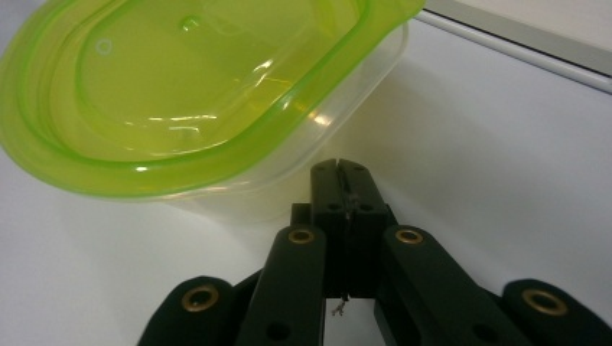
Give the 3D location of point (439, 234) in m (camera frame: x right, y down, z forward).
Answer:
(0.045, 0.021, 0.105)

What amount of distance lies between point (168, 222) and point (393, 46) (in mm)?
125

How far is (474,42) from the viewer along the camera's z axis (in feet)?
0.47

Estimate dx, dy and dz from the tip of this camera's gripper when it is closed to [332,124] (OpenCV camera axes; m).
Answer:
(0.001, -0.025, 0.006)

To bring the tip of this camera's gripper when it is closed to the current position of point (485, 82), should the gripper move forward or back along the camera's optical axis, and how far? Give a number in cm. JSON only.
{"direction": "forward", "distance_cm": 1.9}

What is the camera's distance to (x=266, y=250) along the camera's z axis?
10.3 cm

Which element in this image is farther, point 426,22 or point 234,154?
point 426,22

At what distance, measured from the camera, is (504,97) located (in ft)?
0.41

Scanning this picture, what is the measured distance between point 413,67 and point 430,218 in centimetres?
7.3

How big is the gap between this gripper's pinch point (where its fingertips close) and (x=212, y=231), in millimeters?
48

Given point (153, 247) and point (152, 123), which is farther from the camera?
point (152, 123)

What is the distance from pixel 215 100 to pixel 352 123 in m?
0.07

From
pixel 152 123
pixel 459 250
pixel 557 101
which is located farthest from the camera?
pixel 152 123

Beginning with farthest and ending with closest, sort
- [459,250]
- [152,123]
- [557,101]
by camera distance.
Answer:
[152,123] > [557,101] > [459,250]

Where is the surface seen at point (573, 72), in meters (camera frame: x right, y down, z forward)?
(0.105, -0.039, 0.121)

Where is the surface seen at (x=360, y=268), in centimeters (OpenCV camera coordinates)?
(1.3, 2.4, 7.7)

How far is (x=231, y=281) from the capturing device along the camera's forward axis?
0.10 meters

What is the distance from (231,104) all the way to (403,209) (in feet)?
0.29

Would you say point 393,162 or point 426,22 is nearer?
point 393,162

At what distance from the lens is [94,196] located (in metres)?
0.13

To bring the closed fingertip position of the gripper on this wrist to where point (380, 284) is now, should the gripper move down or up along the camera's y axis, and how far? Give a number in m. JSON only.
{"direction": "down", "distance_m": 0.021}

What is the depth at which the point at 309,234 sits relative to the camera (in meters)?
0.07

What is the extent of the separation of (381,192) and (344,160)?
2.5cm

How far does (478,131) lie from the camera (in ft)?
0.40

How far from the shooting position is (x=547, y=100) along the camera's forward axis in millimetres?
122

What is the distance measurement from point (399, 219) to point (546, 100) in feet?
0.26

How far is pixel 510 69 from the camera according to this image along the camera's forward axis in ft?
0.43
